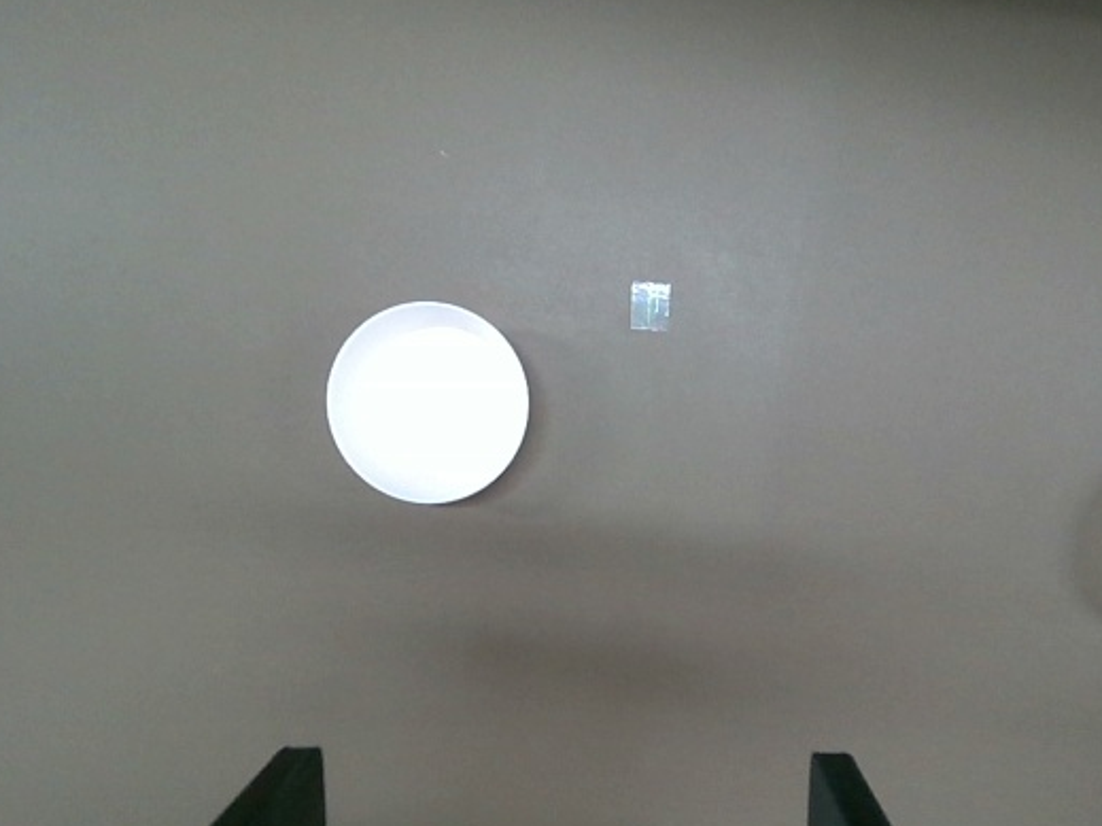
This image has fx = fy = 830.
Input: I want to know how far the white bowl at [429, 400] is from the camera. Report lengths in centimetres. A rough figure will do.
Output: 52 cm
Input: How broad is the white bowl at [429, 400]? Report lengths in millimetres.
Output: 124 mm
